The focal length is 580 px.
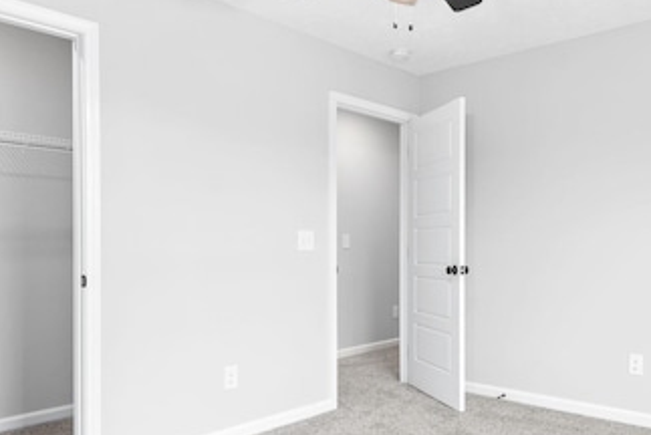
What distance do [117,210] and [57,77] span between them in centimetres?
145

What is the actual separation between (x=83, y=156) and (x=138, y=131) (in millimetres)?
283

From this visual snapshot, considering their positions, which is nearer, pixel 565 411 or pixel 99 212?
pixel 99 212

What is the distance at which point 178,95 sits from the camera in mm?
3121

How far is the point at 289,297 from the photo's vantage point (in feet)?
11.7

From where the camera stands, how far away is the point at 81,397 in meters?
2.76

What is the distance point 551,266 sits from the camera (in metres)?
3.64

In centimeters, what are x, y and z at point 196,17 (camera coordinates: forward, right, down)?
(321, -65, -105)

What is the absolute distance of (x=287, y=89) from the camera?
3612 millimetres

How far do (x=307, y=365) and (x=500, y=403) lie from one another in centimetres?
134

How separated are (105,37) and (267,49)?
3.03ft

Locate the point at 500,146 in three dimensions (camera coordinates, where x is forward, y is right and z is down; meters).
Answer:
(3.97, 1.25, -0.50)

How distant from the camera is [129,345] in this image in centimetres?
290

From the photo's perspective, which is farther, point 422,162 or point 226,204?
point 422,162

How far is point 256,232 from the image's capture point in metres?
3.42

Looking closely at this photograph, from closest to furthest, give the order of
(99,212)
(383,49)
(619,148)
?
(99,212) → (619,148) → (383,49)

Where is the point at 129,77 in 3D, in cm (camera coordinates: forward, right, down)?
(297, -92, -67)

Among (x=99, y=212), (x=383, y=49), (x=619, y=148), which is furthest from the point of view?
(x=383, y=49)

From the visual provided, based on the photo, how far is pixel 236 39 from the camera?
337 cm

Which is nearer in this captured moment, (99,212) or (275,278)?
(99,212)

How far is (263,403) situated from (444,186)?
5.93 ft

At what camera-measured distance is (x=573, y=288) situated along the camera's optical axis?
11.6 feet

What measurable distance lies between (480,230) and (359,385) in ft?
4.83
